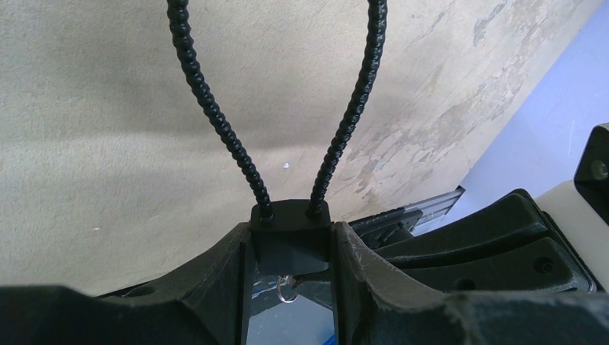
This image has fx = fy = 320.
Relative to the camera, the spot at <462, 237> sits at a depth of 15.9 cm.
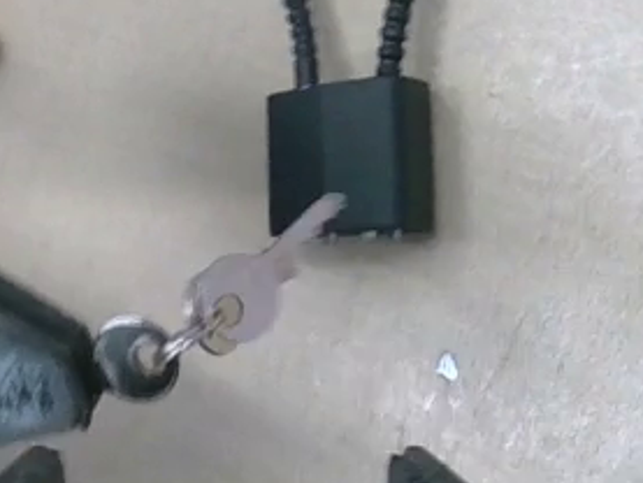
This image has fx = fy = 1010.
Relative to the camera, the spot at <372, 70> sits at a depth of 22.6 cm.
